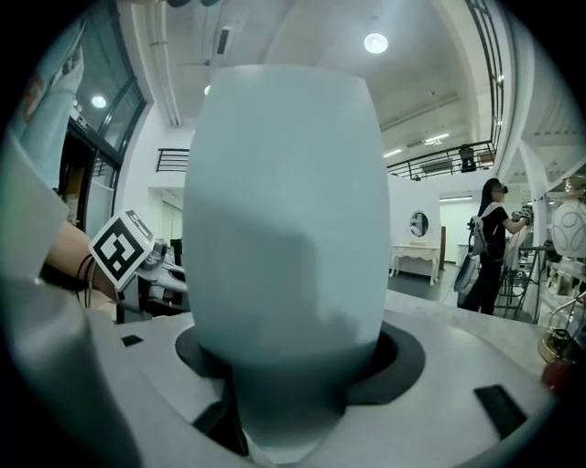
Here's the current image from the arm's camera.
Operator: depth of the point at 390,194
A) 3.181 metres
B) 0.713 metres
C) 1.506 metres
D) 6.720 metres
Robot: A)
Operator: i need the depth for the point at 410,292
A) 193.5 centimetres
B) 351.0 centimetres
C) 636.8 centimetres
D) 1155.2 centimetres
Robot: A)
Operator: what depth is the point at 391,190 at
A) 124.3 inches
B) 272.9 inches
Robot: A)
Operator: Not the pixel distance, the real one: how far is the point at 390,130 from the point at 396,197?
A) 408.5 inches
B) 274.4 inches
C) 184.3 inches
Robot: C)
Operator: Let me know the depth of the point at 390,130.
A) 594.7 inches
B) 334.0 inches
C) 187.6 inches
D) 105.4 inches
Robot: C)
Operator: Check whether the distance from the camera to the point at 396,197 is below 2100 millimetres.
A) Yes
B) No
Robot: B)
